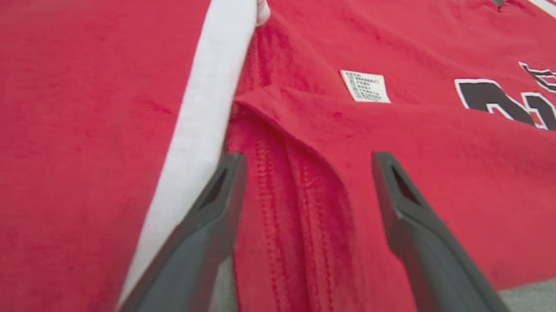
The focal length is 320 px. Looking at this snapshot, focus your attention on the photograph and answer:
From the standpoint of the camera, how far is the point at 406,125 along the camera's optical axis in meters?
0.146

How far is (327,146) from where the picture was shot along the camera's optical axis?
13.2cm

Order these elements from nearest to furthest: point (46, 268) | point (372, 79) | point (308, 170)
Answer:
point (46, 268)
point (308, 170)
point (372, 79)

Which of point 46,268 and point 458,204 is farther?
point 458,204

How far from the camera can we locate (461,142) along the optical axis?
0.151 meters

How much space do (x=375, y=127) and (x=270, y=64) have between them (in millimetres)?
57

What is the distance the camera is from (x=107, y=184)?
0.109m

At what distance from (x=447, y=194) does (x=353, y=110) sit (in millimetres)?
60

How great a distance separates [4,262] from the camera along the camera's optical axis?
95 mm

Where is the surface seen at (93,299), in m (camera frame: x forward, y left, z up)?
(0.098, 0.052, -0.041)

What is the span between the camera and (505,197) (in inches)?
5.90

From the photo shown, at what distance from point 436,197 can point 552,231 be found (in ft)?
0.234

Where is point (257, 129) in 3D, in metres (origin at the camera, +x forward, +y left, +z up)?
(0.132, 0.008, 0.011)

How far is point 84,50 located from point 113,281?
8.3 centimetres

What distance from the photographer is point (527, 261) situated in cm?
14.2

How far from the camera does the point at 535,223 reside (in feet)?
0.489

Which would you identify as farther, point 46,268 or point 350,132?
point 350,132

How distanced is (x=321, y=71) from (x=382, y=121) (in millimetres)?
38

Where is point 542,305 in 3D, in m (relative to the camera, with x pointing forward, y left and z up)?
(0.141, -0.127, -0.073)

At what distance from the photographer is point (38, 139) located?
0.110m

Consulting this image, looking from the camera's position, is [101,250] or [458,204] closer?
[101,250]

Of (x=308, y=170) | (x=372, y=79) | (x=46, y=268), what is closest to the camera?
(x=46, y=268)
